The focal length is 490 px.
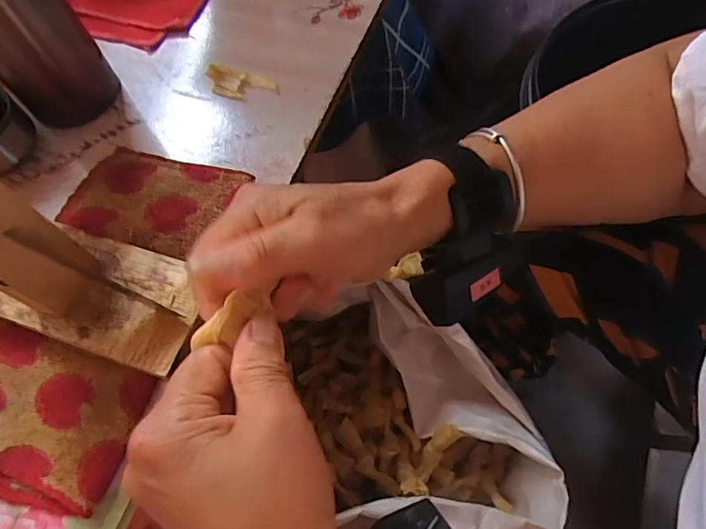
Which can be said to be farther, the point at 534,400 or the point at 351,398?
the point at 534,400

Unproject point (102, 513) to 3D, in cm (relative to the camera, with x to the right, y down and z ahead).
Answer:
(-14.0, 14.0, 27.6)

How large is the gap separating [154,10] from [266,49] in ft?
0.375

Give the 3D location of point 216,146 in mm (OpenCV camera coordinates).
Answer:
(-105, -91, 379)

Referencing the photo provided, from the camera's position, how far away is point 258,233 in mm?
216

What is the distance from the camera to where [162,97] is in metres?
0.407

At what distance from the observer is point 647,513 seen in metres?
0.615

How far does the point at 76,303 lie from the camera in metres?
0.305

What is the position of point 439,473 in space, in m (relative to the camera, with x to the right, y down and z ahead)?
(0.080, 0.194, 0.456)

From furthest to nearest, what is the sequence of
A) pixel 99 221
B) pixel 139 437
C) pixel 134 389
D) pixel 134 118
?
1. pixel 134 118
2. pixel 99 221
3. pixel 134 389
4. pixel 139 437

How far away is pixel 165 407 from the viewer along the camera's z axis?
188 mm

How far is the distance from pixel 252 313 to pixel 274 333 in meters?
0.014

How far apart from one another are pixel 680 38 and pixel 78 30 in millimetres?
416

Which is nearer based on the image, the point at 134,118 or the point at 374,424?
the point at 134,118

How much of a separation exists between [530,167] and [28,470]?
1.085ft

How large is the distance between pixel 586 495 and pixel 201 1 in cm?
72.8

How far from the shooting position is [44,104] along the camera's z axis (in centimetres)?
37.7

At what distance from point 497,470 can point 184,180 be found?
0.397 meters

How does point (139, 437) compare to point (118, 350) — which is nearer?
point (139, 437)

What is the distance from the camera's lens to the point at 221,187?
354mm

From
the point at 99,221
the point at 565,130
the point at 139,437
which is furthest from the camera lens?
the point at 99,221

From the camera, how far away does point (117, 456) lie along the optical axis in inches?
11.27

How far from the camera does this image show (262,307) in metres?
0.224
